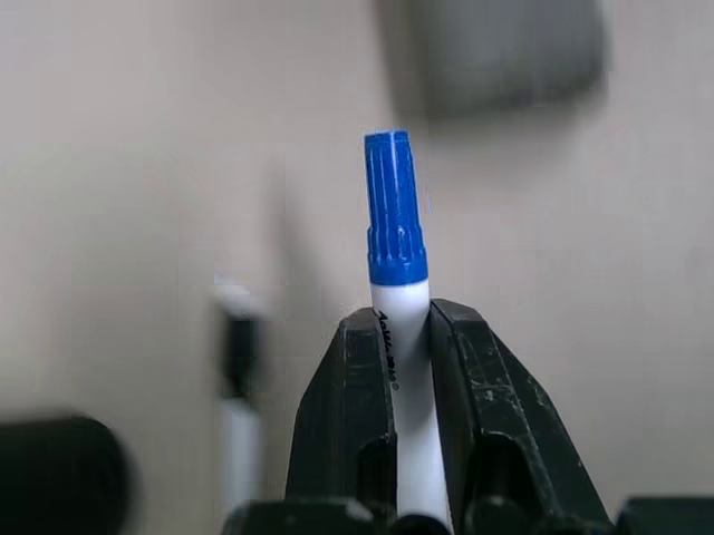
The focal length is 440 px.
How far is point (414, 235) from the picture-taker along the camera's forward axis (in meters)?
0.095

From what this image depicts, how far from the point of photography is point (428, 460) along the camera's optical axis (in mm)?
98

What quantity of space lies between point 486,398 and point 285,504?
0.033 metres

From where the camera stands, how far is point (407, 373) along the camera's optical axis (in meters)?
0.096

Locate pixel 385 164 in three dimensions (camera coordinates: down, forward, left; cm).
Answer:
(-2.3, 9.4, -0.6)

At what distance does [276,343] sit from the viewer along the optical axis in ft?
0.517

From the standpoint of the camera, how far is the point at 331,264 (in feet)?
0.528

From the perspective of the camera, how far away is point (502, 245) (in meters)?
0.154

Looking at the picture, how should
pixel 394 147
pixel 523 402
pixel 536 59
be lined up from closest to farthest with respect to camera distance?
pixel 523 402, pixel 394 147, pixel 536 59

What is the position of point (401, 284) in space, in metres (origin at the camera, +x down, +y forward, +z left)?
(0.003, 0.094, -0.009)

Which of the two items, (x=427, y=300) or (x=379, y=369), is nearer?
(x=379, y=369)

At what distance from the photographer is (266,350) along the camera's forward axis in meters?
0.158

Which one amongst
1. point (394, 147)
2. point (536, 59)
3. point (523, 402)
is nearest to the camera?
point (523, 402)

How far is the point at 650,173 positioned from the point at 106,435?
219mm

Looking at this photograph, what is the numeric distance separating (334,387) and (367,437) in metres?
0.011

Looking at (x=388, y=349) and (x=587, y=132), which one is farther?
(x=587, y=132)

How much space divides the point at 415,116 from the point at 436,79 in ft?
0.047

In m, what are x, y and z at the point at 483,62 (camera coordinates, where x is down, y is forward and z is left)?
(-0.070, 0.147, -0.043)

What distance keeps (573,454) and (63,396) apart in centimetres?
18.1

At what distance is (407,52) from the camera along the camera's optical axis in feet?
0.539

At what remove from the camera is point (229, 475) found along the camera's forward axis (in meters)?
0.152

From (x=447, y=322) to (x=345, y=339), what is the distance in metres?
0.020

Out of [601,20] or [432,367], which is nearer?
[432,367]
